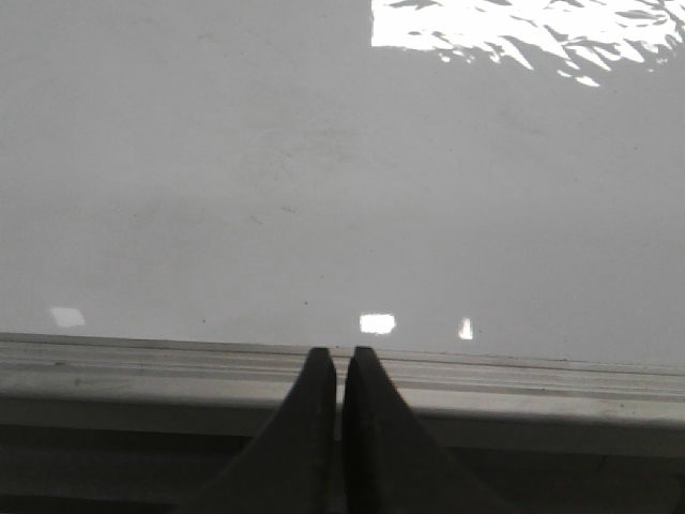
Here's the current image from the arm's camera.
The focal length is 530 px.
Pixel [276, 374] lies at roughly 18cm from the camera.
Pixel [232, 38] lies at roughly 19cm from the camera.
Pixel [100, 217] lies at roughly 19cm from the camera.
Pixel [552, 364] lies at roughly 18cm from the camera.
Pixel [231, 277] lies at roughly 19cm from the camera.
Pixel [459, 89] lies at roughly 19cm from the camera.
